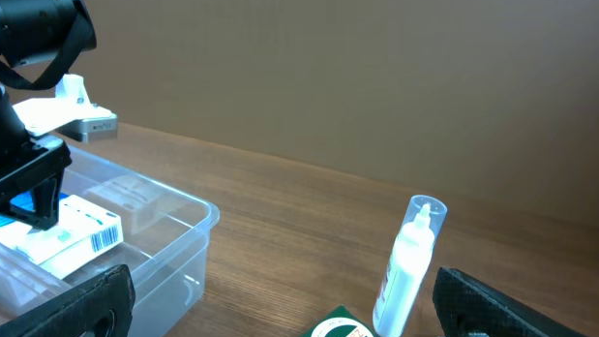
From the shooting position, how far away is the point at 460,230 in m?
0.498

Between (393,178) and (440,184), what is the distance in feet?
0.286

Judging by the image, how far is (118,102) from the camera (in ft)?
2.285

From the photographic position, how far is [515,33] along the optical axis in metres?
0.475

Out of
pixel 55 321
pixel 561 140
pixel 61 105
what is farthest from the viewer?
pixel 561 140

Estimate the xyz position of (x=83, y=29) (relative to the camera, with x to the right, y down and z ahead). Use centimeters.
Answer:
(-15.7, -10.1, 22.2)

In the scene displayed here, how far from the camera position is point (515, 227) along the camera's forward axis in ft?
1.741

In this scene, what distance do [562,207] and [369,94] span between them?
0.398m

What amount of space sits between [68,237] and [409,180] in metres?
0.539

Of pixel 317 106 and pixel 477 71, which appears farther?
pixel 317 106

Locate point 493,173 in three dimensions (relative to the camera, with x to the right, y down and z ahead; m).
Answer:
(0.347, 0.009, 0.567)

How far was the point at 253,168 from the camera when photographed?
0.592m

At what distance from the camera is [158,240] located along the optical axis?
352 millimetres

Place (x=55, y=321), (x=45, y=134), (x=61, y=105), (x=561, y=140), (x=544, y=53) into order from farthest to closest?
(x=561, y=140) → (x=544, y=53) → (x=61, y=105) → (x=45, y=134) → (x=55, y=321)

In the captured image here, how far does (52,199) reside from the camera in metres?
0.271

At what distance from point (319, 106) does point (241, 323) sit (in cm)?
40.8

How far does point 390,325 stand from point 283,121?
42.5 centimetres

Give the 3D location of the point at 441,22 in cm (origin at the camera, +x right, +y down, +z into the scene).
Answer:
(22.2, -22.8, 49.1)

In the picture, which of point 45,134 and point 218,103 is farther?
point 218,103

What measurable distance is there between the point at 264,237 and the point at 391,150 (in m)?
0.309

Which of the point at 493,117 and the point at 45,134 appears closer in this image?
the point at 45,134

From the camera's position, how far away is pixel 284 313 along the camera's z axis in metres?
0.312

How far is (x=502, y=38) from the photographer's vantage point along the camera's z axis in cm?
48.1
